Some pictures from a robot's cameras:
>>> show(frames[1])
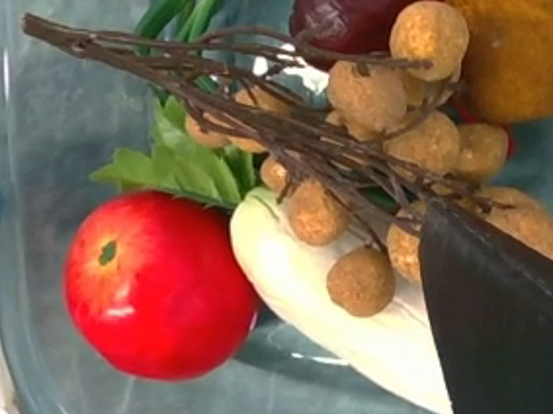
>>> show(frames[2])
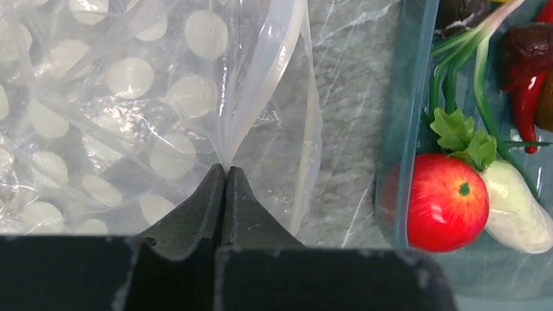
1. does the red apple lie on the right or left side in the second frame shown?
right
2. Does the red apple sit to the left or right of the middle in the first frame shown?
left
